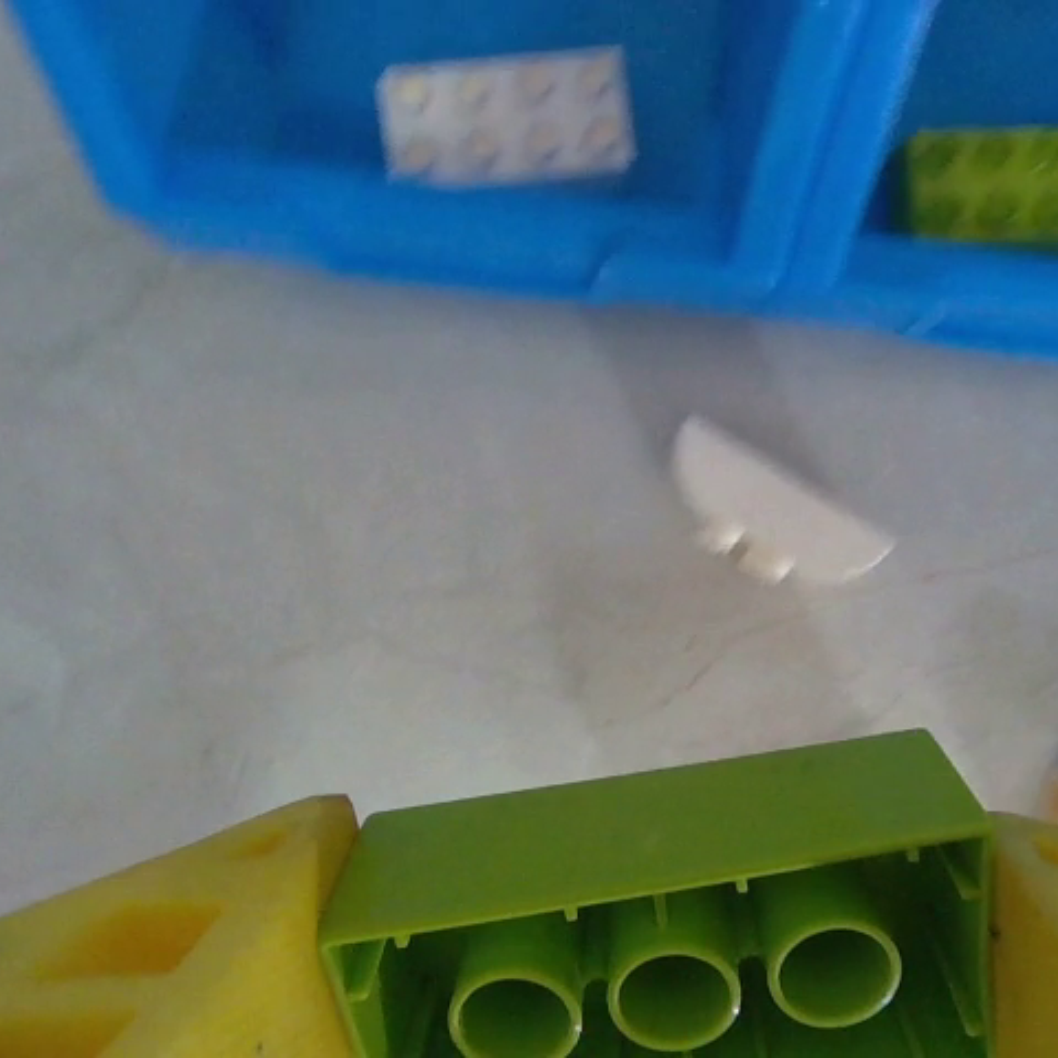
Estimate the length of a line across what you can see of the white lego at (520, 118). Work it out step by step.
True span ≈ 6.5 cm
Opposite edges: (382, 131), (628, 109)
Apparent span = sqrt((628 - 382)^2 + (131 - 109)^2) = 247 px
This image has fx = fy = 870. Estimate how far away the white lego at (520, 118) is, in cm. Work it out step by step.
Distance from the camera = focal length * true span / apparent span = 870 * 6.5 / 247 = 22.9 cm
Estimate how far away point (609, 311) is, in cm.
25.3
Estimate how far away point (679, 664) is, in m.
0.253
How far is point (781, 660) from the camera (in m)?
0.256
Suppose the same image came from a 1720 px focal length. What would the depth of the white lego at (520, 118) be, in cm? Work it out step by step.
Distance from the camera = focal length * true span / apparent span = 1720 * 6.5 / 247 = 45.3 cm
